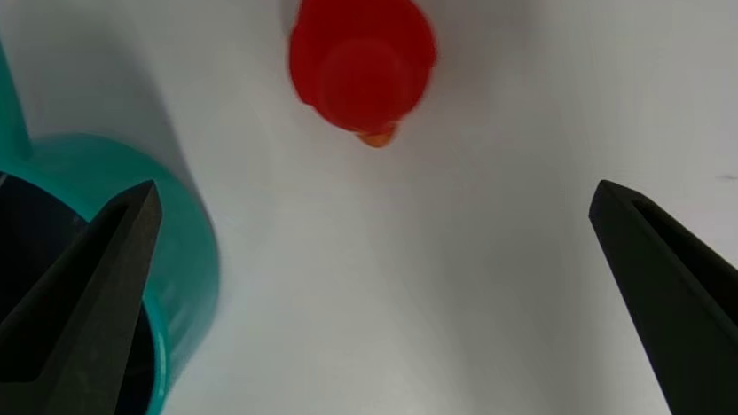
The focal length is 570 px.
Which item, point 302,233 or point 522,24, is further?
point 302,233

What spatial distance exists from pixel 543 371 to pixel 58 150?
188 millimetres

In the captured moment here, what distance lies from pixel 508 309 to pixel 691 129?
86 millimetres

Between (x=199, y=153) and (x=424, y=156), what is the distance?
0.271 ft

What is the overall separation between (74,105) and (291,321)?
116 millimetres

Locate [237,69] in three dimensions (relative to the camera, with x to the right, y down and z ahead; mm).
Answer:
(-47, -49, 202)

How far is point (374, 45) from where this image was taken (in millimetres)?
164

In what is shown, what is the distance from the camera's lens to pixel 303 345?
0.737ft

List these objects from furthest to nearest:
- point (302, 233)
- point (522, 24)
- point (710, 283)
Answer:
point (302, 233) → point (522, 24) → point (710, 283)

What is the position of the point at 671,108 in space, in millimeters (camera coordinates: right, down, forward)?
(100, -32, 194)

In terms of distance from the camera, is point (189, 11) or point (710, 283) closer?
point (710, 283)

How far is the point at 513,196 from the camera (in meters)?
0.205

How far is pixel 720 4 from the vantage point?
0.612 feet

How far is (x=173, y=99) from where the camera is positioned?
0.206 m

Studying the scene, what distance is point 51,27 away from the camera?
0.203m

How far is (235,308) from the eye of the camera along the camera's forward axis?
223 millimetres

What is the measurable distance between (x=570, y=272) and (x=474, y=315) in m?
0.038

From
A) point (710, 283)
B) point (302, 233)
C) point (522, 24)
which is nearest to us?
point (710, 283)

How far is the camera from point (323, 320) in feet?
0.727

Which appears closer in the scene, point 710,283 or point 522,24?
point 710,283

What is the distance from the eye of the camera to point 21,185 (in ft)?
0.705

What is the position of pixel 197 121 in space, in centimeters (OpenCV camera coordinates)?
(-6.3, -3.1, 20.7)

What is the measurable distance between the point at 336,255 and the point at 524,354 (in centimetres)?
8.1
